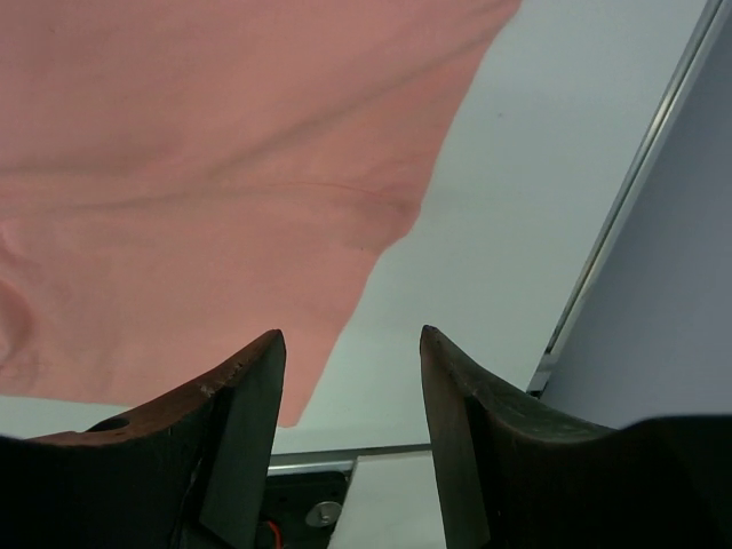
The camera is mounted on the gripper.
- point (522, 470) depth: 52 millimetres
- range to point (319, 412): 319 millimetres
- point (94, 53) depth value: 182 millimetres
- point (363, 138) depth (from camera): 236 millimetres
